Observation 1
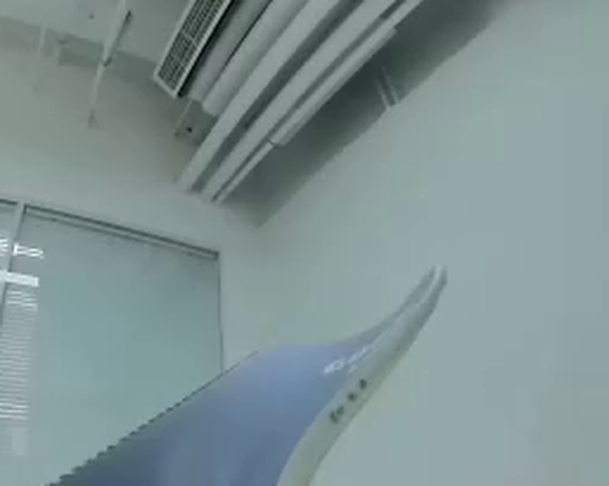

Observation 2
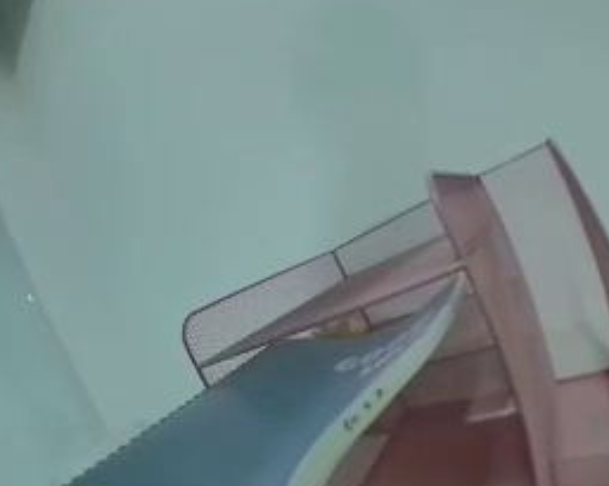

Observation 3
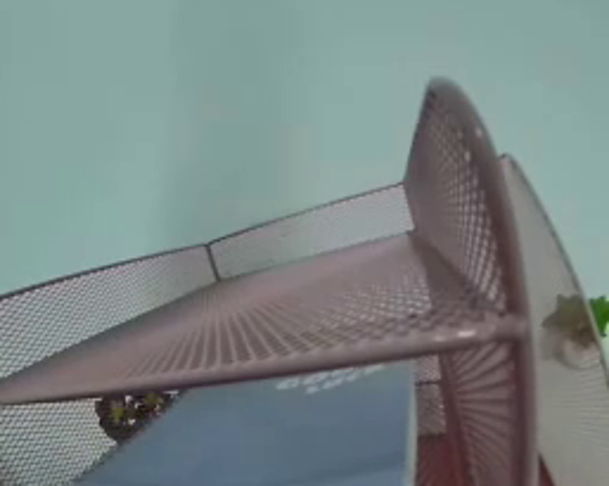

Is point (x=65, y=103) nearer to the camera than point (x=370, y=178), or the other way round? Point (x=370, y=178)
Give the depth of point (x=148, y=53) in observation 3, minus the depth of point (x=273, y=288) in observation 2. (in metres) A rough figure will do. 0.2 metres
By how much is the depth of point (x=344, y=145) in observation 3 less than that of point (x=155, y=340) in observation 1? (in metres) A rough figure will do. 1.1 metres
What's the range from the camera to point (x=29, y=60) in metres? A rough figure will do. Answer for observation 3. Approximately 0.7 metres
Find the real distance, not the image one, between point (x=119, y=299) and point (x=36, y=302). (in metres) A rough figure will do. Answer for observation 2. Approximately 0.5 metres
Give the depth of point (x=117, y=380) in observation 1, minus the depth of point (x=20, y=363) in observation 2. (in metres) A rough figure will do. 0.4 metres
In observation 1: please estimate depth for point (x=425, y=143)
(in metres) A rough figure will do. Approximately 1.6 metres
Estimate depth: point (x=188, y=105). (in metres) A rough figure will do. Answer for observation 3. Approximately 0.6 metres
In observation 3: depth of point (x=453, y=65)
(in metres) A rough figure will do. Approximately 0.5 metres
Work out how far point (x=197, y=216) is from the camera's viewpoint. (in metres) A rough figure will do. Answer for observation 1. Approximately 2.2 metres
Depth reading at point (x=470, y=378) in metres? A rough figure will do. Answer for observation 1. Approximately 1.1 metres
